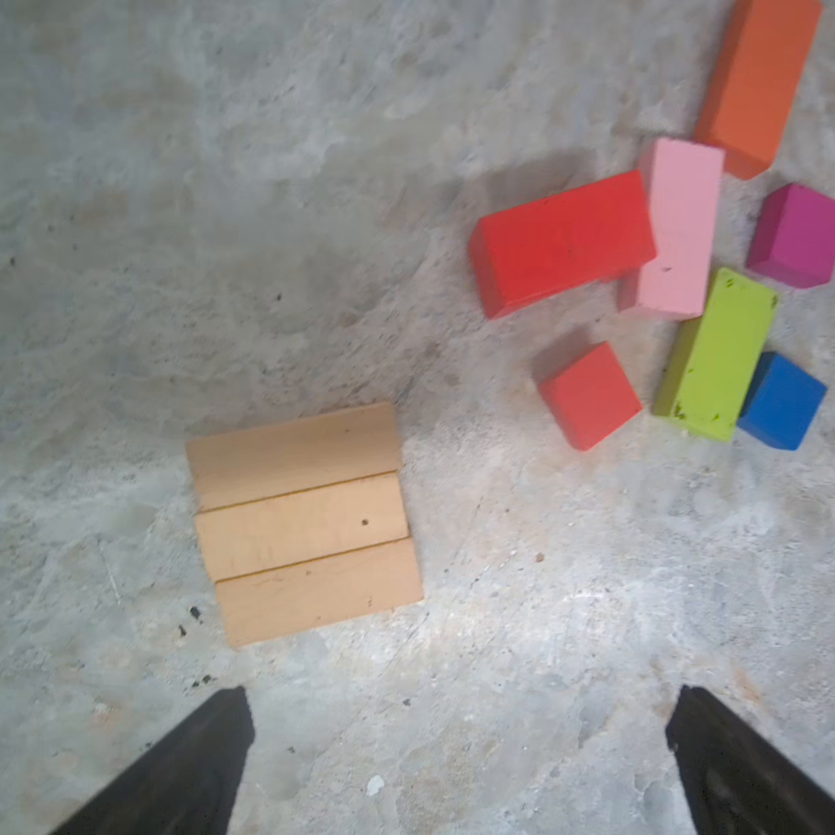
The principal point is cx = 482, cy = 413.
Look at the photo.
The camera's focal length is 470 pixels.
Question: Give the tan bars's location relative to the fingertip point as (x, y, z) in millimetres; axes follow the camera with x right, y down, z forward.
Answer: (-58, -22, 81)

